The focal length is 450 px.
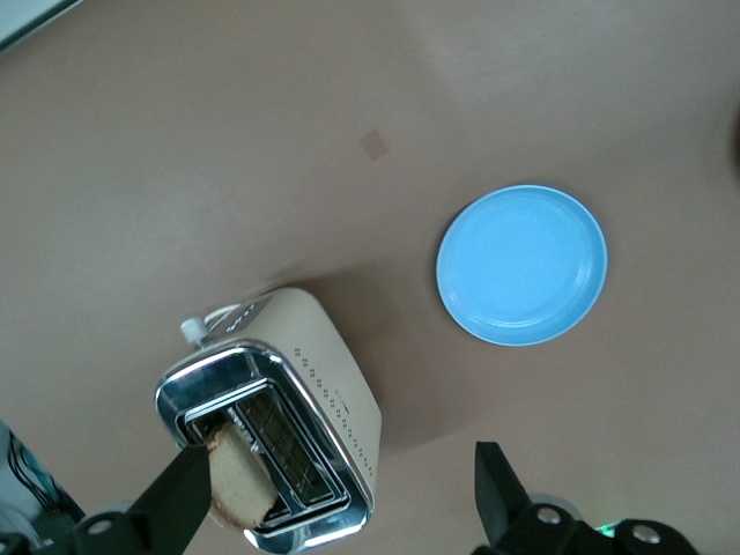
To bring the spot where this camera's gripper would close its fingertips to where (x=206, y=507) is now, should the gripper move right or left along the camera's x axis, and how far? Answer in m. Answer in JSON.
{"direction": "left", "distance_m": 0.044}

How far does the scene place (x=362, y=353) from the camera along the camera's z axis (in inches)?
23.78

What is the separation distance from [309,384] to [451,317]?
0.225 metres

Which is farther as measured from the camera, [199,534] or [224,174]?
[199,534]

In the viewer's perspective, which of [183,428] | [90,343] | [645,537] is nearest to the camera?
[645,537]

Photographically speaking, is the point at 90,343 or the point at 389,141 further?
the point at 90,343

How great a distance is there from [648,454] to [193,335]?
0.622 meters

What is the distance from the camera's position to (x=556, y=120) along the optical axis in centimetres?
50.3

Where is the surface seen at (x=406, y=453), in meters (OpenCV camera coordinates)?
(0.047, 0.248, 0.648)

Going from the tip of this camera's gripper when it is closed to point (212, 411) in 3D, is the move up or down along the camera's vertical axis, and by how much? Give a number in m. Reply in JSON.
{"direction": "down", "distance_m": 0.061}

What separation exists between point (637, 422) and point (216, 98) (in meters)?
0.685

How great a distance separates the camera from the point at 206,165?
544 millimetres

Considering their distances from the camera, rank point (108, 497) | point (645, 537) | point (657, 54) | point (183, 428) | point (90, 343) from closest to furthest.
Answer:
point (645, 537)
point (183, 428)
point (657, 54)
point (90, 343)
point (108, 497)

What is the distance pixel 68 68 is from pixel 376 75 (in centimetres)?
36.2

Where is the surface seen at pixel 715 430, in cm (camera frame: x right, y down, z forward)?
(46.5, 20.2, 60.4)

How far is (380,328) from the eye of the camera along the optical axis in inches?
23.31

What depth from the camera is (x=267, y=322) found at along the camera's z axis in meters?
0.457

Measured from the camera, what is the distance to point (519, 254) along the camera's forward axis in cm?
54.3

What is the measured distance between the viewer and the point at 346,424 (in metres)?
0.469

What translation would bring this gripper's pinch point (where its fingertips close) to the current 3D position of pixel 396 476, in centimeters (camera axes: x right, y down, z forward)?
(4.3, 22.6, 49.7)

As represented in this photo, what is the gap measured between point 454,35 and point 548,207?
0.717 feet

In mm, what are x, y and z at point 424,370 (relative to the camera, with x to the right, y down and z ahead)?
(69, 119, 606)

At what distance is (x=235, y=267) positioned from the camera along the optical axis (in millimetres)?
581

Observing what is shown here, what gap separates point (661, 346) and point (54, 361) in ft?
2.742

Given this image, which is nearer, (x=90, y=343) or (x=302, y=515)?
(x=302, y=515)

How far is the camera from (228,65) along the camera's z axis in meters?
0.509

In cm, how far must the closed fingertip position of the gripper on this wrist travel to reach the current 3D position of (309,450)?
29.8
